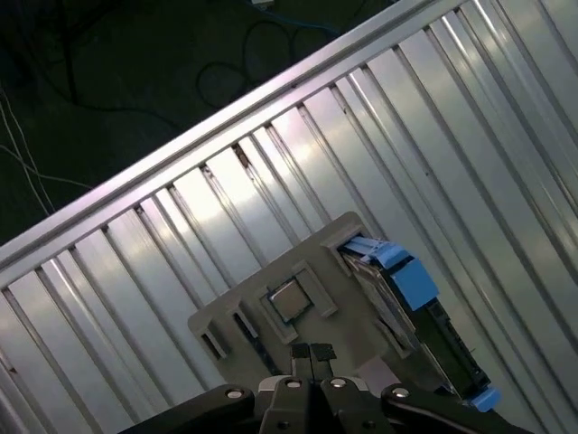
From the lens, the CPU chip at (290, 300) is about 358 millimetres away.
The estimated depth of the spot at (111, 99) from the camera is 1168 millimetres.
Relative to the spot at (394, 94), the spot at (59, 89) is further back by 783 millimetres.
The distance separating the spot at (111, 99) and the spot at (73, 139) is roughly 181 millimetres.
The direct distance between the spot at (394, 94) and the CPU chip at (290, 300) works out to 241 millimetres.
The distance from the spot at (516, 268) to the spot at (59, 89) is 1351 millimetres.
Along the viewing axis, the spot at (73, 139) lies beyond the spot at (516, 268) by 784 millimetres.
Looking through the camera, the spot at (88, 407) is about 369 millimetres away.
